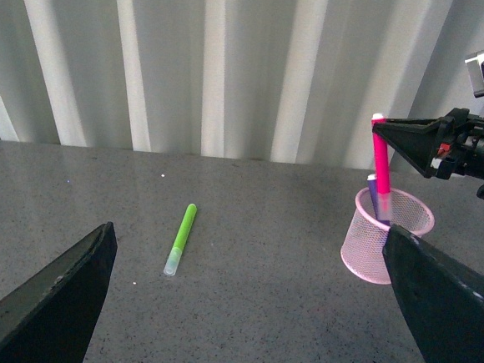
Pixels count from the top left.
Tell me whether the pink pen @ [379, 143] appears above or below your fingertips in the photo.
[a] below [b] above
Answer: b
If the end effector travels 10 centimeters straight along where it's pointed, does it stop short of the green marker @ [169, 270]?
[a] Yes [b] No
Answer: a
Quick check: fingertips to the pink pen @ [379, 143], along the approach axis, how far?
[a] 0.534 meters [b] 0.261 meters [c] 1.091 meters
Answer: b
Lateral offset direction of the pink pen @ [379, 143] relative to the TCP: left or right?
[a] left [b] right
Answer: b
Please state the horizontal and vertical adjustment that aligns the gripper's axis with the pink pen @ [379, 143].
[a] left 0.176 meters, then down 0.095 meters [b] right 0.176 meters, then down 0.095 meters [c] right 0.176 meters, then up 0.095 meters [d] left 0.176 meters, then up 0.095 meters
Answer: b
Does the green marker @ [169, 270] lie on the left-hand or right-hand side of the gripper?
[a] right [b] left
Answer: b
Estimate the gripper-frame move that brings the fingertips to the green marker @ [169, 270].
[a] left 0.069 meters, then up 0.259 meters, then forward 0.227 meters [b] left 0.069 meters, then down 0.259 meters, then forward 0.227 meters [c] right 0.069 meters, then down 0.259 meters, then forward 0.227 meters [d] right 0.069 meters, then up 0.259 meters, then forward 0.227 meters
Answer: b
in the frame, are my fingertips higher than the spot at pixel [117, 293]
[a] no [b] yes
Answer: b
